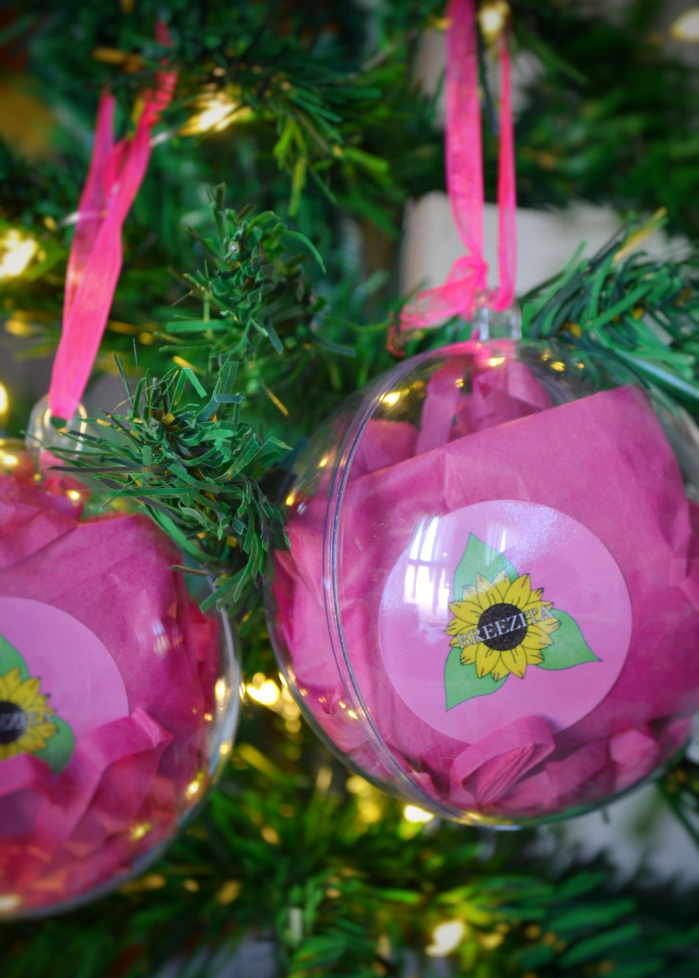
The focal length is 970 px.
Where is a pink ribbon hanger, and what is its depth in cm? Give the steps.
Pixel: (102, 238)
Edge pixels: (58, 414), (157, 24)
Size in the image = sqrt((157 - 58)^2 + (414 - 24)^2) = 402 px
True size: about 8.0 cm
Depth = focal length * true size / size in the image = 970 * 8.0 / 402 = 19.3 cm
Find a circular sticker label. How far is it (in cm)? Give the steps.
Pixel: (504, 619)
Edge pixels: (381, 646), (628, 592)
Size in the image = sqrt((628 - 381)^2 + (646 - 592)^2) = 253 px
True size: about 3.8 cm
Depth = focal length * true size / size in the image = 970 * 3.8 / 253 = 14.6 cm
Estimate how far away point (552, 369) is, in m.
0.17
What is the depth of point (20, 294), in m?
0.23
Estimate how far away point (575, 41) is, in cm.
25.9
